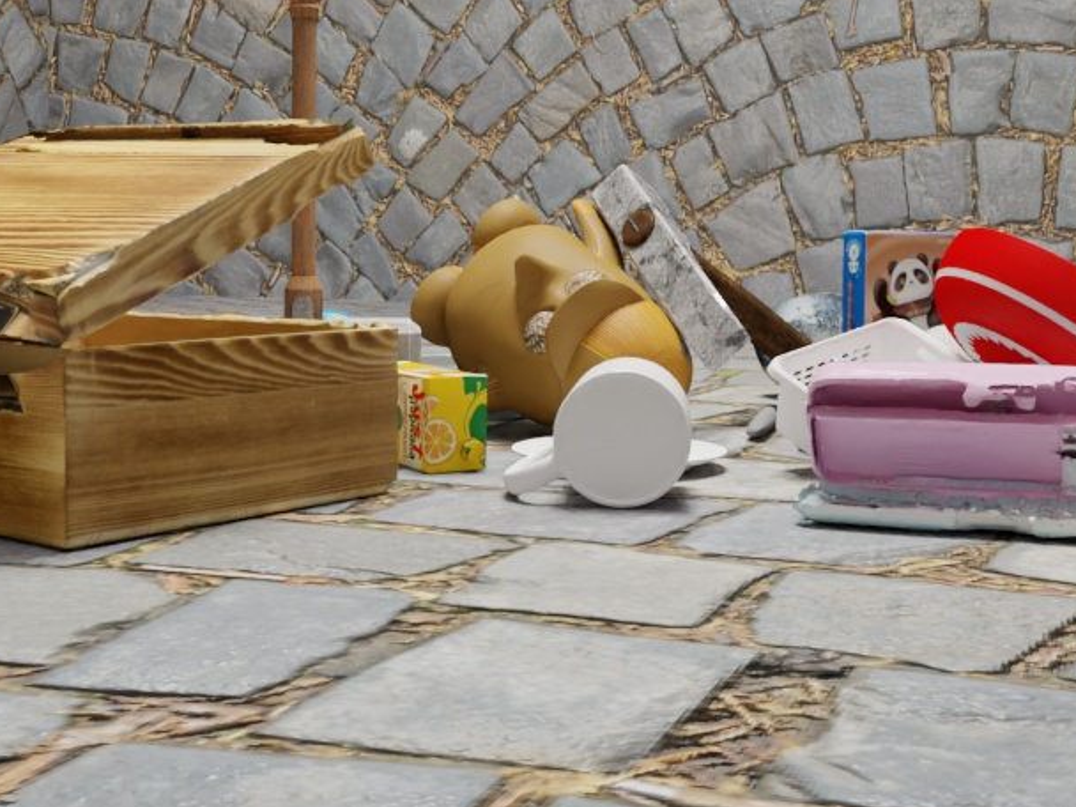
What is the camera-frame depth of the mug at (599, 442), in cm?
90.6
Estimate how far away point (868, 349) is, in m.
0.99
